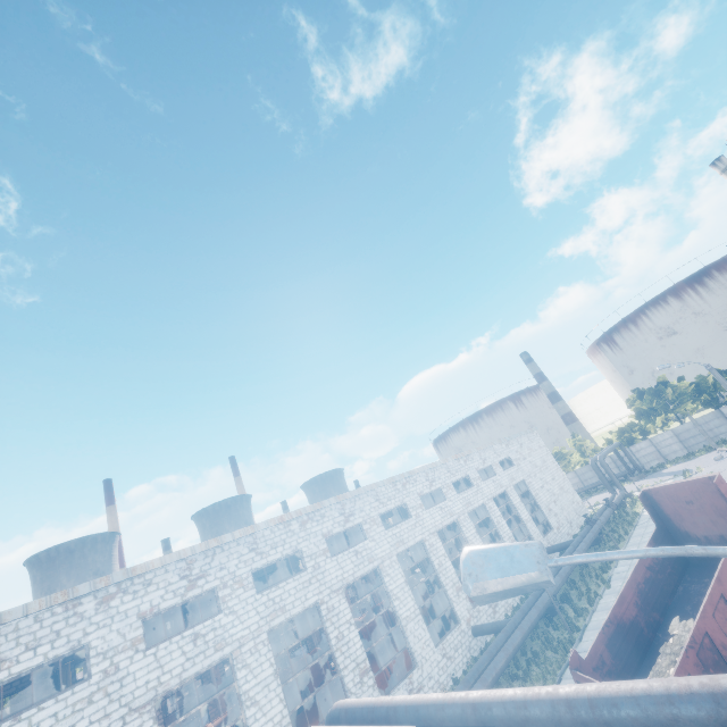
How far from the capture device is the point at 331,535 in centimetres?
2058

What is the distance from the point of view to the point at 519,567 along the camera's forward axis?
3.47 m

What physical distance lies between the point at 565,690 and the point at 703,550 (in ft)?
14.8

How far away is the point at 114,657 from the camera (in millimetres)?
12789

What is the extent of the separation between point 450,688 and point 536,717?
17686mm

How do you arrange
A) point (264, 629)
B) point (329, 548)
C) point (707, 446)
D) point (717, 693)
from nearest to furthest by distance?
point (717, 693) < point (264, 629) < point (329, 548) < point (707, 446)

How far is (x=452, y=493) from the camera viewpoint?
2922cm

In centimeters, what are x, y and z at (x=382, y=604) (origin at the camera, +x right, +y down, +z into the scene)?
(184, 2364, 3559)

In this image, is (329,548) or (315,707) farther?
(329,548)

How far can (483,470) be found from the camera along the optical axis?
136ft

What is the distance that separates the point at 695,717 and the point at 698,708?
110mm

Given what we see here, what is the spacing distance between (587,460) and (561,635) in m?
49.9

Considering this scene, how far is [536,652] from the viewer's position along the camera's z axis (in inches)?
730

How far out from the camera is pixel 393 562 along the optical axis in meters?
22.0

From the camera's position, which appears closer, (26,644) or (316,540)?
(26,644)

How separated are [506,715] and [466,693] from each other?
38.6 inches

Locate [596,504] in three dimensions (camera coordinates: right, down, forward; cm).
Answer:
(2946, 1785, 4588)

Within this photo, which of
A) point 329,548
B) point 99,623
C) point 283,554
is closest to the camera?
point 99,623

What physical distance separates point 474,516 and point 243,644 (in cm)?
3285

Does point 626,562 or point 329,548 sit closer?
point 626,562

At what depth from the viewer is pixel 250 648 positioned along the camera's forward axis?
15.3 metres

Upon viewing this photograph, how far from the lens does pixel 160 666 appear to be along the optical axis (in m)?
13.4

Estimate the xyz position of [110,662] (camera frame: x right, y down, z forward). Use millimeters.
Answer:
(-8800, 10422, 12656)
